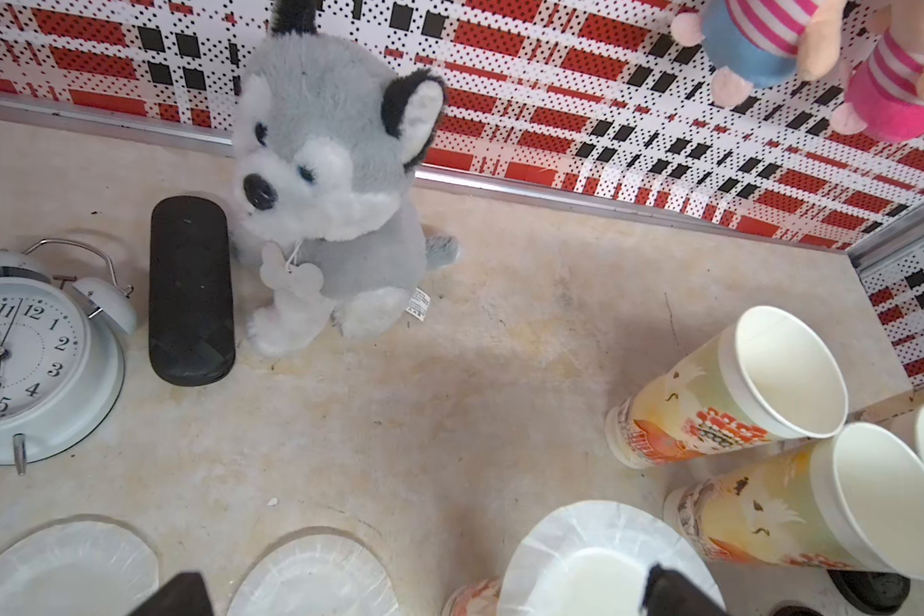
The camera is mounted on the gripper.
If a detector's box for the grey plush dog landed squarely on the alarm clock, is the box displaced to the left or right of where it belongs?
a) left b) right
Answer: a) left
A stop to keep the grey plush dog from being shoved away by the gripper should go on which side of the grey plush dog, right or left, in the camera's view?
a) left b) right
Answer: a) left
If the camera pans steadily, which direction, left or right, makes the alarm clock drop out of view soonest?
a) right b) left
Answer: a) right
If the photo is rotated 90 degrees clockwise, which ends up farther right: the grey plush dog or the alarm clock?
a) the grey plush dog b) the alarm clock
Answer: a) the grey plush dog
